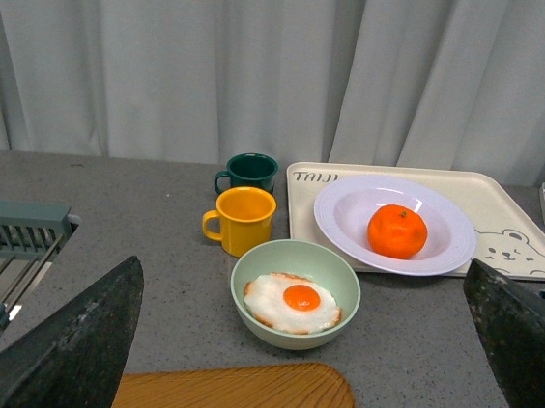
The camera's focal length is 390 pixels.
Looking at the spot at pixel x=107, y=86 and the spot at pixel x=402, y=256, what sits nearer the lens is the spot at pixel x=402, y=256.
Looking at the spot at pixel x=404, y=47 and the spot at pixel x=52, y=264, what sits nearer the lens is the spot at pixel x=52, y=264.
Looking at the spot at pixel x=113, y=107 and the egg bowl at x=295, y=296, what sits nearer the lens is the egg bowl at x=295, y=296.
